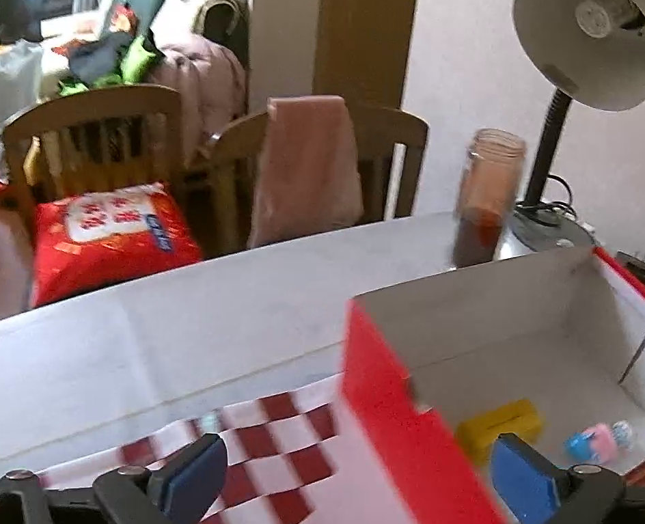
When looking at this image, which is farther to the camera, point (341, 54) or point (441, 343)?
point (341, 54)

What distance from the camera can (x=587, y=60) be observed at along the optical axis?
1.283 ft

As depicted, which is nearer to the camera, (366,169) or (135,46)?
(366,169)

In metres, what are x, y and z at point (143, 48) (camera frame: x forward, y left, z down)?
(1.642, 0.641, -0.774)

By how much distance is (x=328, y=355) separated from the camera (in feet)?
1.554

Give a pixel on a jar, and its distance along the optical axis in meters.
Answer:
(485, 192), 0.511 meters

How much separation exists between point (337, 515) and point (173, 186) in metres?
1.037

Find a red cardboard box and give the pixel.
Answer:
[421, 445]

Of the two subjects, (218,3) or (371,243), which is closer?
(371,243)

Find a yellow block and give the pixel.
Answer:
(502, 421)

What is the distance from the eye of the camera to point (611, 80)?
0.380m

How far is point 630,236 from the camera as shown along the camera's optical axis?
2.338 ft

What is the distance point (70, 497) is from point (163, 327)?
42.1 cm

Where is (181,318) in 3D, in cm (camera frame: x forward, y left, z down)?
(50.4, 14.4, 5.5)

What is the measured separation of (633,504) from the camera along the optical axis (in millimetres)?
77

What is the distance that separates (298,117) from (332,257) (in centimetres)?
42.2

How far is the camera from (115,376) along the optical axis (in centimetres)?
43.6

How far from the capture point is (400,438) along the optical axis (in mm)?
335

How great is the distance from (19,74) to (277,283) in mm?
1987

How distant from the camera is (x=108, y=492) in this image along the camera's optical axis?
0.273ft

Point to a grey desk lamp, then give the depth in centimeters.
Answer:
(591, 35), 37.2 centimeters
